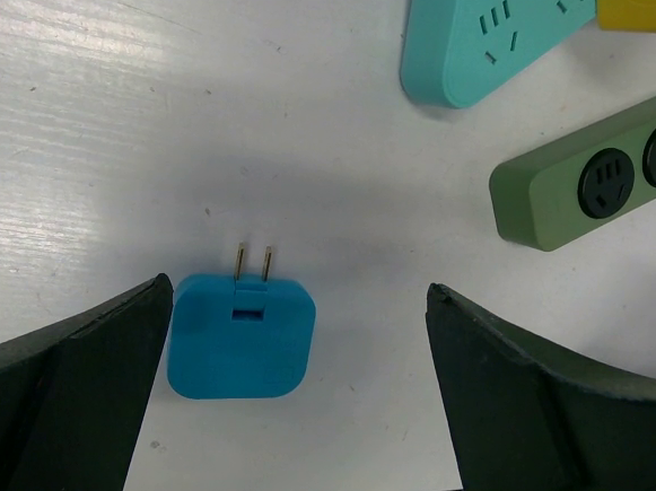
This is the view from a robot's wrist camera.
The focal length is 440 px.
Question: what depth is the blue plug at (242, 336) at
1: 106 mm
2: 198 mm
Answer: 2

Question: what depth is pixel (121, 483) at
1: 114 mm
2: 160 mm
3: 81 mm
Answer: 1

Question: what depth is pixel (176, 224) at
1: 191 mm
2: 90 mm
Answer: 1

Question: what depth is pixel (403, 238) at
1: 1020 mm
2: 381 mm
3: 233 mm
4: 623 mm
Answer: 3

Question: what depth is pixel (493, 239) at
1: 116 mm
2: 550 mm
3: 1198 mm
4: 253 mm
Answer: 4

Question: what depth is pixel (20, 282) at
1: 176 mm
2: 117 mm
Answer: 1

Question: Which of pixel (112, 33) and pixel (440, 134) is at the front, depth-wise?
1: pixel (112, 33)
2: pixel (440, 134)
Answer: 1

